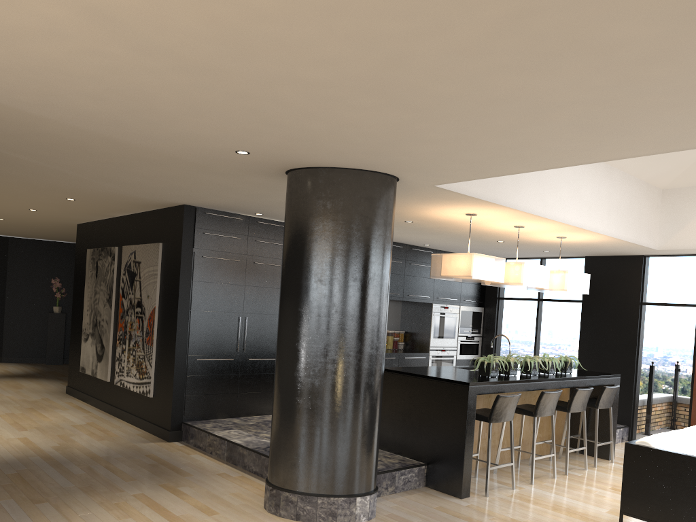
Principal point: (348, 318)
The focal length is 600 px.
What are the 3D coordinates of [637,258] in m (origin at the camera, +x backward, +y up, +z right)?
(-8.81, 0.88, 4.25)

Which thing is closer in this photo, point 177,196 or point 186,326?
point 177,196

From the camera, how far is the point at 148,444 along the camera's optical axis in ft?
22.0

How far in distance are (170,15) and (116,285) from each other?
6.54m

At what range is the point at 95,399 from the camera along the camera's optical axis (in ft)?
28.5

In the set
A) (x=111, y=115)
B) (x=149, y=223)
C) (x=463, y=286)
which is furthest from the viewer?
(x=463, y=286)

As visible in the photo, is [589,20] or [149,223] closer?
[589,20]

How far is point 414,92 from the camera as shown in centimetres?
291

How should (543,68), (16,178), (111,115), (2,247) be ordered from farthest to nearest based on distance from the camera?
(2,247)
(16,178)
(111,115)
(543,68)

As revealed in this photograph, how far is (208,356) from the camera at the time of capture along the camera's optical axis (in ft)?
23.4

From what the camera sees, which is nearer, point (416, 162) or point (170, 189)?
point (416, 162)

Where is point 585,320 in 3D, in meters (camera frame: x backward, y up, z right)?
(-9.36, -0.03, 3.70)

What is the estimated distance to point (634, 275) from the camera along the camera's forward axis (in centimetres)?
883

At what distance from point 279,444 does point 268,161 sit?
2.19 metres

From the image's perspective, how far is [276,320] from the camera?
7774 mm

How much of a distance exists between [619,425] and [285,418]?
6.10m

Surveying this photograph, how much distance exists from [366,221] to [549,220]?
264cm

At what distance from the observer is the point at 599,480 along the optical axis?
6451 millimetres

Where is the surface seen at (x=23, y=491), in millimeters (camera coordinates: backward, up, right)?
(-4895, -1413, -2648)

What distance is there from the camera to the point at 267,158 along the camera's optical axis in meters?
4.43

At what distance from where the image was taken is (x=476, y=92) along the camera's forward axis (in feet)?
9.37

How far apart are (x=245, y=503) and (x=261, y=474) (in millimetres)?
774

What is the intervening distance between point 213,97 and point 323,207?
5.08 ft
